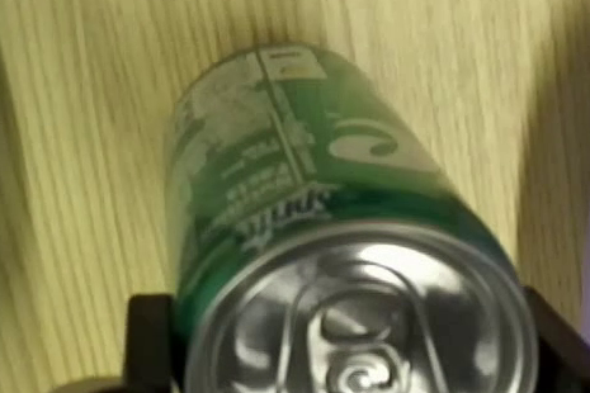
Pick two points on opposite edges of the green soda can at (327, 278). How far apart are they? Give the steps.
True size ≈ 5.2 cm
Edge pixels: (172, 297), (509, 257)
Size in the image = √((509 - 172)² + (297 - 257)²) = 339 px
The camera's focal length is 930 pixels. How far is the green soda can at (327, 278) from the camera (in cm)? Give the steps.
Depth = focal length · true size / size in the image = 930 · 5.2 / 339 = 14.3 cm
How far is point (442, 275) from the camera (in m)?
0.140
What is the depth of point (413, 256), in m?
0.140
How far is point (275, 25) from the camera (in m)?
0.241
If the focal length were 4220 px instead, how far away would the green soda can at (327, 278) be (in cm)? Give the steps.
Depth = focal length · true size / size in the image = 4220 · 5.2 / 339 = 64.7 cm
